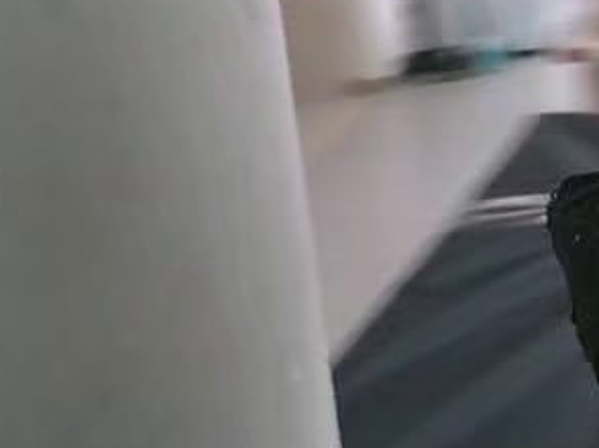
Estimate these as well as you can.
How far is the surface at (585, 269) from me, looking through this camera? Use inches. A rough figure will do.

4

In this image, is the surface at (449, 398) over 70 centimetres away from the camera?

No.

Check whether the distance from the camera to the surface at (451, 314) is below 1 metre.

Yes.

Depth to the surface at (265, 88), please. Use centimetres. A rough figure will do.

6

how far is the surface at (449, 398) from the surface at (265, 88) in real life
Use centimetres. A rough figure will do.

41

